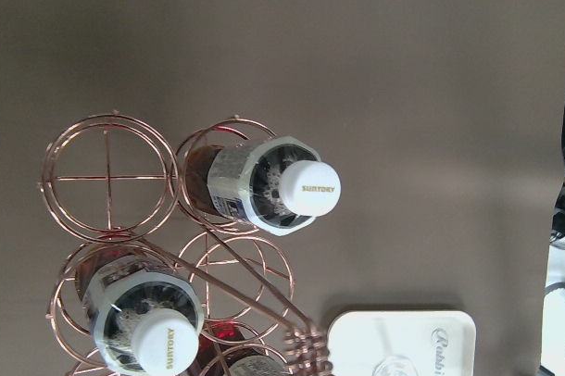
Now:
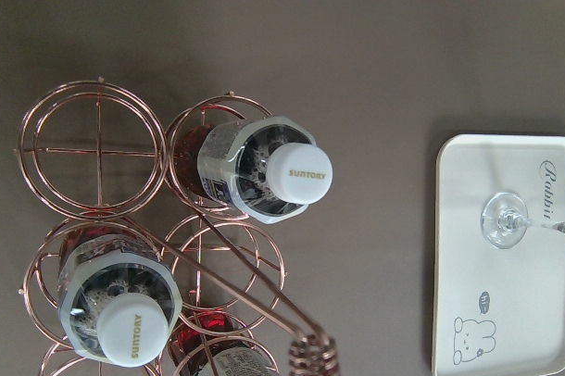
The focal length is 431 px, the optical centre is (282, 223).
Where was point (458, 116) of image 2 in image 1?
[354, 290]
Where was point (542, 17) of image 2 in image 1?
[443, 204]
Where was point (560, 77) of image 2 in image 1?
[458, 256]
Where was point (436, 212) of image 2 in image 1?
hidden
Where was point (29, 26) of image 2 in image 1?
out of view
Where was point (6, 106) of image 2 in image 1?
out of view
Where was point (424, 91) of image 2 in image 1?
[324, 269]
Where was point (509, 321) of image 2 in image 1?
out of view
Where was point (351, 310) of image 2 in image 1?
out of view
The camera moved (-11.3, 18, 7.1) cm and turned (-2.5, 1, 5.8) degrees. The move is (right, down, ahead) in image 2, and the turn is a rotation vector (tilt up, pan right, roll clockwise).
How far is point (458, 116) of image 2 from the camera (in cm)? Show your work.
Match in image 1: (354, 290)
Lens distortion: small
Corrected for the turn = (354, 290) rotated by (2.5, -1, -5.8) degrees = (351, 264)
Parallax in y = 264 − 116 = 148 px
Pixels from centre = 264 − 223 = 41 px
Depth = (focal length × move down − pixels from centre × move ahead) ÷ parallax = (431 × 18 − 41 × 7.1) ÷ 148 = (7758 − 291.1) ÷ 148 = 7466.9 ÷ 148 = 50.5 cm
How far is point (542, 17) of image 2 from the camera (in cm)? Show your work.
Match in image 1: (443, 204)
Lens distortion: small
Corrected for the turn = (443, 204) rotated by (2.5, -1, -5.8) degrees = (431, 170)
Parallax in y = 170 − 17 = 153 px
Pixels from centre = 170 − 223 = -53 px
Depth = (focal length × move down − pixels from centre × move ahead) ÷ parallax = (431 × 18 − (-53) × 7.1) ÷ 153 = (7758 − (-376.3)) ÷ 153 = 8134.3 ÷ 153 = 53.2 cm
